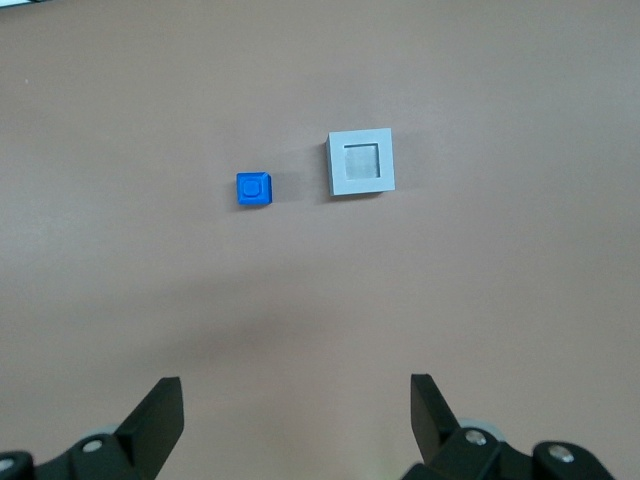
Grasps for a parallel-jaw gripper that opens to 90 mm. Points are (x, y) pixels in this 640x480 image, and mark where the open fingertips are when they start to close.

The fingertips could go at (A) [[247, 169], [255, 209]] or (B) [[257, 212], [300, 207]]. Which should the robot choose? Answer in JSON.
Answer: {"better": "A", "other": "slips"}

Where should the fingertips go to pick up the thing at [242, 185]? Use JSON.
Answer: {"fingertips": [[232, 191], [276, 187]]}

